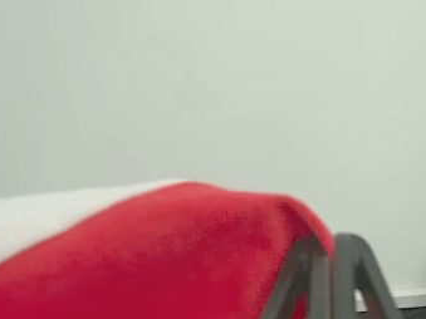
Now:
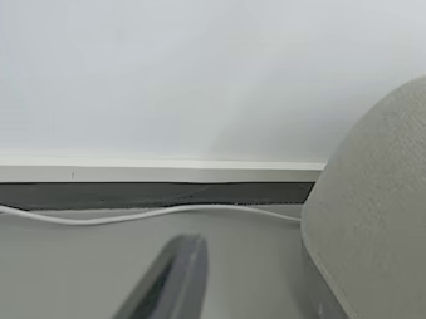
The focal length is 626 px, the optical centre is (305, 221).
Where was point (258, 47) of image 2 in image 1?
out of view
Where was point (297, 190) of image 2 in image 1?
out of view
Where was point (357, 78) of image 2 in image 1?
out of view
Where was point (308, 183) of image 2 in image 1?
out of view
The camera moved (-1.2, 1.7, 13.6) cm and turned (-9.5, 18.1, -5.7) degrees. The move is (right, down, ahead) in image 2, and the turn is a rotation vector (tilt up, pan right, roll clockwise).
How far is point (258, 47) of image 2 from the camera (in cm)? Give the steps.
Same point in image 1: out of view, so can't triangulate
Depth by eye ~ 58.7 cm
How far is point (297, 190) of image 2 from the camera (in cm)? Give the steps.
Same point in image 1: out of view, so can't triangulate
Depth by eye ~ 74.4 cm
